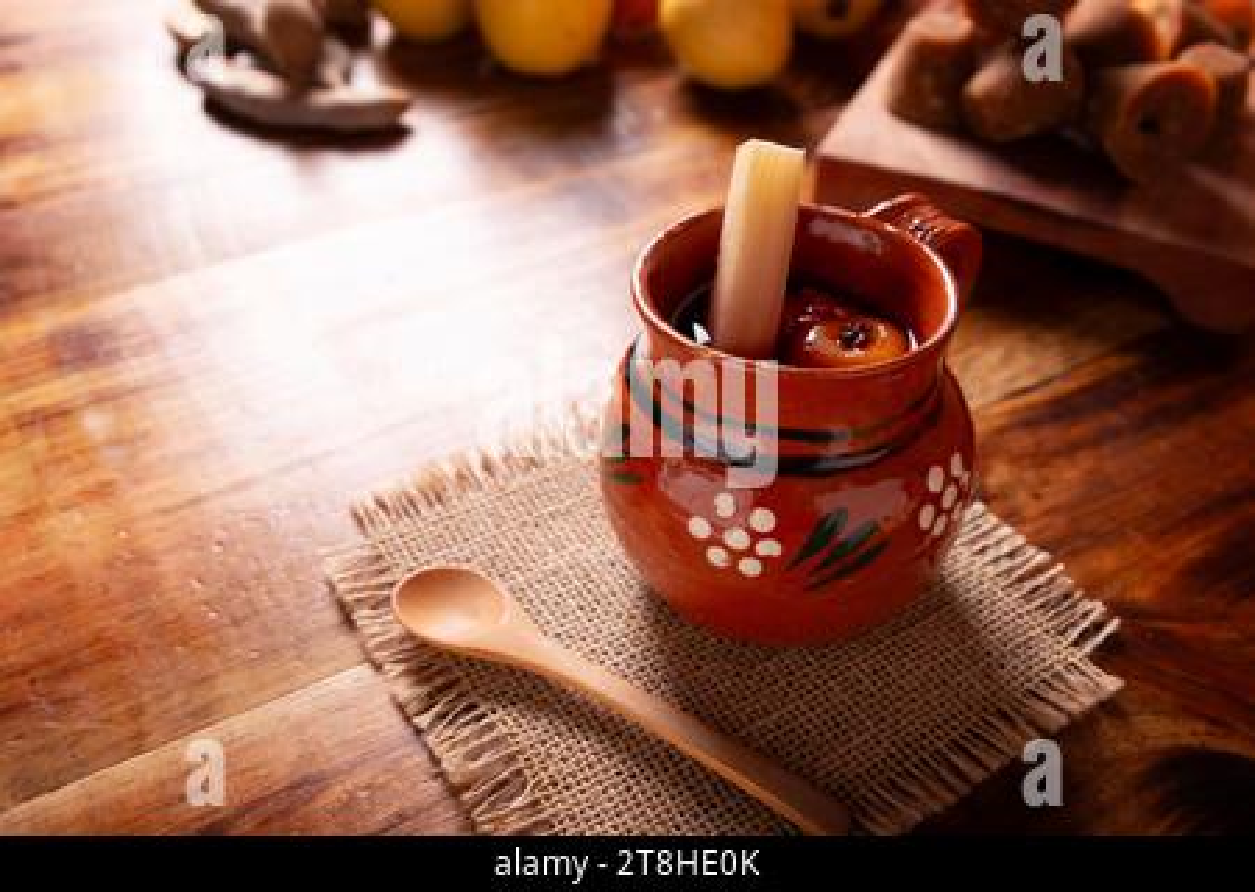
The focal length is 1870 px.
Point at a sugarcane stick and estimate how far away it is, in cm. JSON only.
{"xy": [757, 249], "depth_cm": 44.9}
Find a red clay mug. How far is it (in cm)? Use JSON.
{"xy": [818, 441], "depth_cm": 44.1}
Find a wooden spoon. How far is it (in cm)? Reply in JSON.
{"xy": [522, 645], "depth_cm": 48.0}
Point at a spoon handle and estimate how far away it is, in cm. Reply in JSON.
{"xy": [695, 742], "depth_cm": 45.9}
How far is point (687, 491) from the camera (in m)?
0.454
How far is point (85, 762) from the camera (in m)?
0.464
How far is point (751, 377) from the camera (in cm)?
43.2
